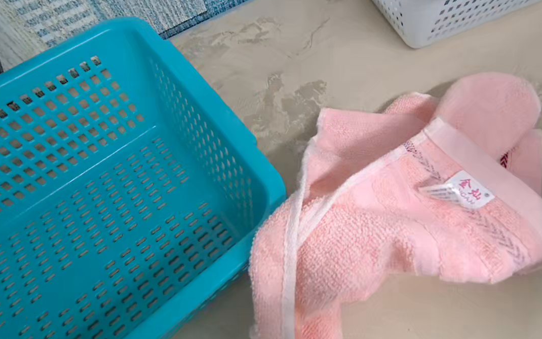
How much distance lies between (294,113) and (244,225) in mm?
137

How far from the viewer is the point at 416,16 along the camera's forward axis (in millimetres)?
344

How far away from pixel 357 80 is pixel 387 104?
0.05m

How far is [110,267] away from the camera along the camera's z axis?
0.34 m

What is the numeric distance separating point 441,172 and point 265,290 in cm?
13.8

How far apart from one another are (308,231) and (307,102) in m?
0.23

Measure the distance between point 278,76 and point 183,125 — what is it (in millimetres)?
135

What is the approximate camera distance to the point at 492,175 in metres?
0.21

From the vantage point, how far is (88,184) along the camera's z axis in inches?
15.47

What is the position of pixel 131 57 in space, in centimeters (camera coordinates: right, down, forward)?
(-12.9, -10.2, 35.7)

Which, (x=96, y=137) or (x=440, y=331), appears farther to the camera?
(x=96, y=137)

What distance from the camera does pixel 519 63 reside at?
14.26 inches

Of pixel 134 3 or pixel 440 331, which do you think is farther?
pixel 134 3

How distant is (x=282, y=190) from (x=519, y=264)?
154 mm

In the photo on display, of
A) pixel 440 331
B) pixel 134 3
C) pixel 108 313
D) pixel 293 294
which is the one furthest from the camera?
pixel 134 3

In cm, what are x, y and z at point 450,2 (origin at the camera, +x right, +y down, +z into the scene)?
(18.7, -16.3, 32.5)

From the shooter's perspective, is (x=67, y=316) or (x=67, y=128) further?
(x=67, y=128)

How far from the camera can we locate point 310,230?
0.633ft

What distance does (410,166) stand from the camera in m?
0.23

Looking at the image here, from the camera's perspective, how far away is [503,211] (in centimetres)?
19.6

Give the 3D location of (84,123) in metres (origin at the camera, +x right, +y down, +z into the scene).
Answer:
(-0.178, -0.043, 0.374)

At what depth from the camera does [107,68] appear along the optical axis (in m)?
0.36

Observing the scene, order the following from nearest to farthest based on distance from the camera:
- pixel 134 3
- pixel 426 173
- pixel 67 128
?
pixel 426 173
pixel 67 128
pixel 134 3
